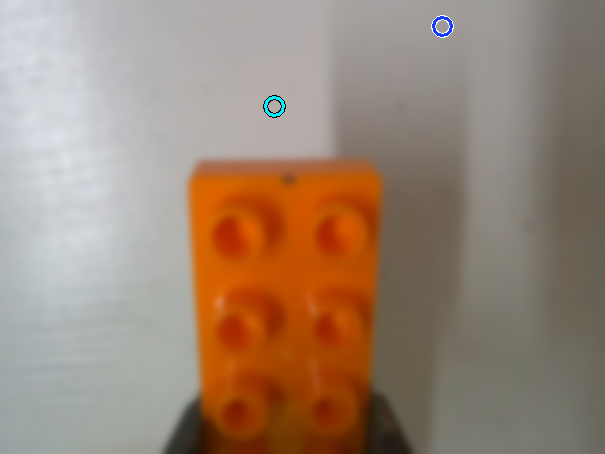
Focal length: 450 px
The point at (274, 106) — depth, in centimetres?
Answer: Estimated at 13.0 cm.
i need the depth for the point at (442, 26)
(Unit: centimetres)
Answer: Depth: 12.7 cm.
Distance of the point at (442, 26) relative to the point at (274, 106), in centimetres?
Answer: They're about 5.3 cm apart.
